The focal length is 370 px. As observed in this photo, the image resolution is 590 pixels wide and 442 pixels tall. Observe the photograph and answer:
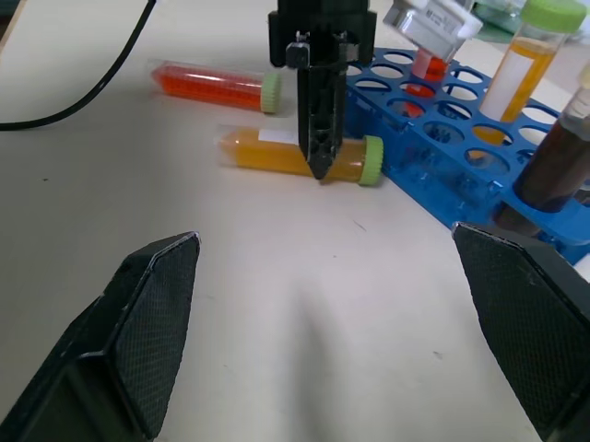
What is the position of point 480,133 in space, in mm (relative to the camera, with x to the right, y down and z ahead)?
(135, -64, 260)

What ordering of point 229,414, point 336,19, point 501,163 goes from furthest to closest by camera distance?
point 501,163 → point 336,19 → point 229,414

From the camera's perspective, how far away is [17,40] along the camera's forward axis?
37.2 centimetres

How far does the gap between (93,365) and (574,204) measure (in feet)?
0.802

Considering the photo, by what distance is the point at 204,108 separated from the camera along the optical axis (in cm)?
31.7

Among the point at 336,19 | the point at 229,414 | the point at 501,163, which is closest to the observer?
the point at 229,414

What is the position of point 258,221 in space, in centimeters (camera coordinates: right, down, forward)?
(-2.0, 0.0, 23.0)

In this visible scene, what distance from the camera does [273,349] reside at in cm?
17.4

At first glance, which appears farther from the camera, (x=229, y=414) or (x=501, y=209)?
(x=501, y=209)

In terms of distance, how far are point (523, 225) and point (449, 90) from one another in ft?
0.502

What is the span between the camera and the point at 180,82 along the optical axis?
1.001ft

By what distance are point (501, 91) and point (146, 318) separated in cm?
27.8

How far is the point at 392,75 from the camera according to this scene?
327mm

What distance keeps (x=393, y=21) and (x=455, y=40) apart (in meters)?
0.038

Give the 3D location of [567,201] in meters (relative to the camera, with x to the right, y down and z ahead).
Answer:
(0.150, -0.012, 0.198)

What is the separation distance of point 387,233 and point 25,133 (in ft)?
0.877

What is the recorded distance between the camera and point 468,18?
19.7 cm

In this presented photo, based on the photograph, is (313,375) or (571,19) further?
(571,19)

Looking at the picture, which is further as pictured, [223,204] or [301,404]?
[223,204]

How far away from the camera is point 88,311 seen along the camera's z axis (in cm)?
6.2

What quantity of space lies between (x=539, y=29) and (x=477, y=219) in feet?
0.403

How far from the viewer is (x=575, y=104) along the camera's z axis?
6.60 inches

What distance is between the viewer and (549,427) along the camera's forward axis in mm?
65
